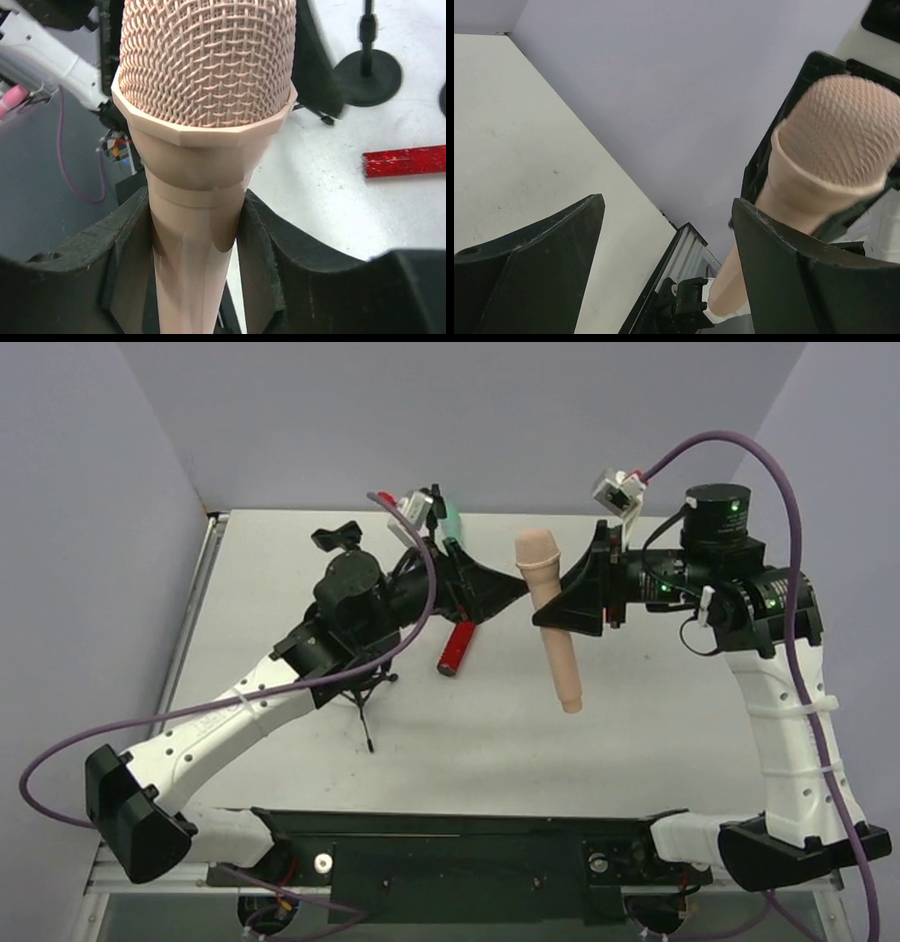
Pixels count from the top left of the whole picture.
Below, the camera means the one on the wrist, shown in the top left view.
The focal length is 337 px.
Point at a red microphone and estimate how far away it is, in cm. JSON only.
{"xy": [423, 159], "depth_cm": 46.1}
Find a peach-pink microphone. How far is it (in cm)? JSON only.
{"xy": [208, 43], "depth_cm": 7.0}
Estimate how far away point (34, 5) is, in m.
0.26
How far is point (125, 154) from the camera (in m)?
0.72
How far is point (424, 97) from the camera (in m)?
0.53
